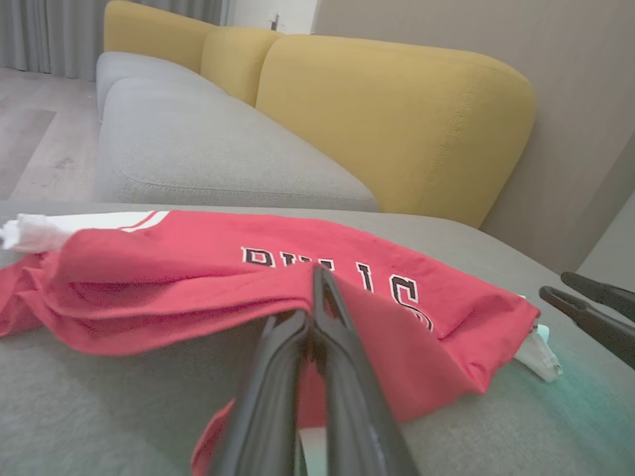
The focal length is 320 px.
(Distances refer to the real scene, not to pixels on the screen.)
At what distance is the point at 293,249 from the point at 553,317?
0.310m

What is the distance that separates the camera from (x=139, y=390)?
6.03 inches

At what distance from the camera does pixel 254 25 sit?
2372 mm

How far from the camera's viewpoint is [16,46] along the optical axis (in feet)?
8.001

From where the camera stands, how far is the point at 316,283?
99mm

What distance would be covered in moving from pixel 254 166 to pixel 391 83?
1.423ft

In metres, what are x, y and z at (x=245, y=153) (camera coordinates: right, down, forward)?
(-0.146, -0.171, 0.656)

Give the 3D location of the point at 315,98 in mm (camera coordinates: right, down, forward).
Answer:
(-8, -468, 1103)

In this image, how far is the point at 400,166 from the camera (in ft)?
2.565

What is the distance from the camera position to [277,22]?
2.068 meters

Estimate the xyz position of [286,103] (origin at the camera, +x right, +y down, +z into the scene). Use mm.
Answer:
(-120, -524, 1282)

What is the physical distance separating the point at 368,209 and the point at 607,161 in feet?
1.644

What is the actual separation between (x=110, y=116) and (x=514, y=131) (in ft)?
3.235

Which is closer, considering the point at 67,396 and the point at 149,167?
the point at 67,396

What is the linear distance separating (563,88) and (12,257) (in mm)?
999

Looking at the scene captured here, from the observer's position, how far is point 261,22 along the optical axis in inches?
89.22

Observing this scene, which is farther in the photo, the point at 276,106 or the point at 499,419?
the point at 276,106

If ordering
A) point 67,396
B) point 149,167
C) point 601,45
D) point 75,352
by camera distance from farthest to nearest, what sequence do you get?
1. point 601,45
2. point 149,167
3. point 75,352
4. point 67,396

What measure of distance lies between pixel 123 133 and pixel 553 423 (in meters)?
0.768

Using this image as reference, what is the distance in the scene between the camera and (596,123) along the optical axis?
2.269 feet

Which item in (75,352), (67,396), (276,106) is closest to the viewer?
(67,396)

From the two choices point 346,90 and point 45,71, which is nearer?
point 346,90

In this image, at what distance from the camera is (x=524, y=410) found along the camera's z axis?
0.729ft
